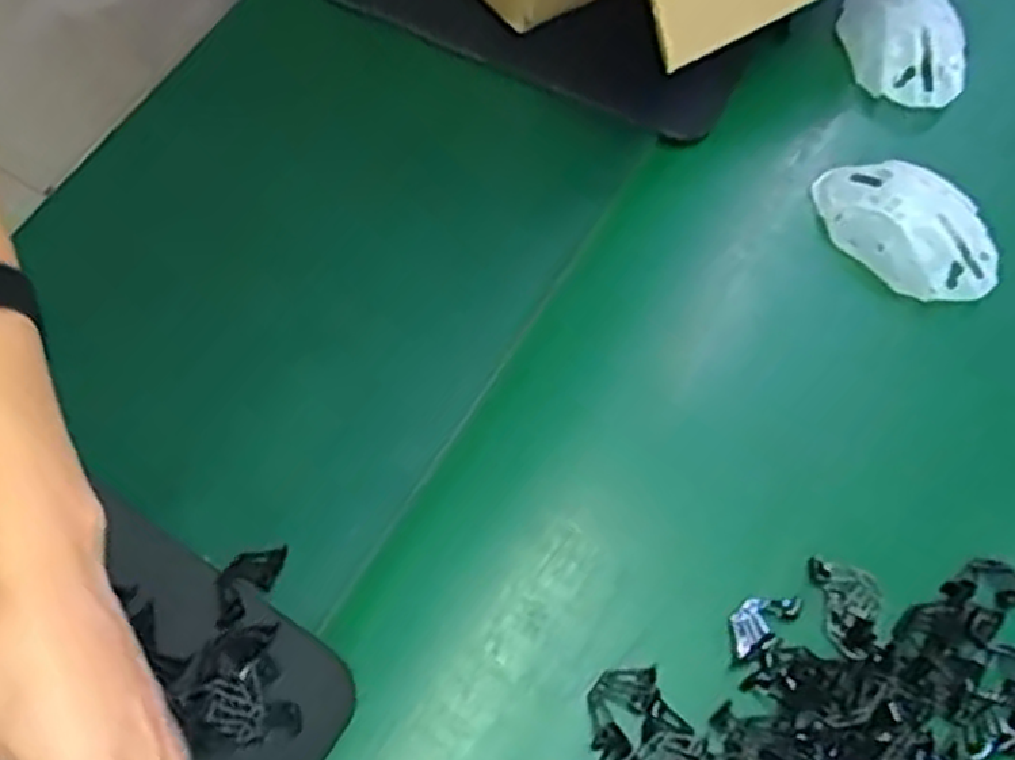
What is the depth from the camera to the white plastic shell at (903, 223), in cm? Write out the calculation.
Opposite edges: (824, 171), (986, 296)
Physical span parallel to the image plane ≈ 12.4 cm
Span in the image = √((986 − 824)² + (296 − 171)²) = 205 px
Focal length ≈ 1000 px
Depth = focal length × physical span ÷ span in the image = 1000 × 12.4 ÷ 205 = 60.5 cm
